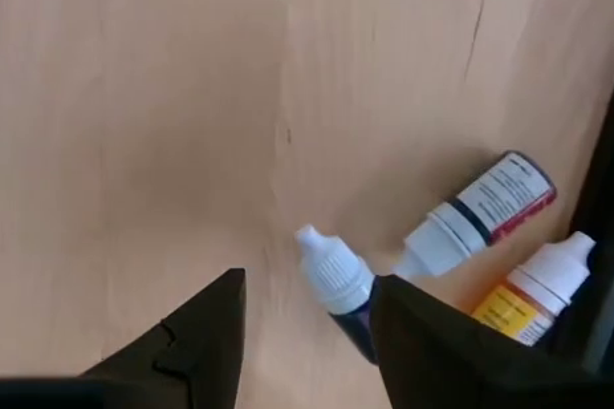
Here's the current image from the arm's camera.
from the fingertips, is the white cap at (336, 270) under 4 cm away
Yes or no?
yes
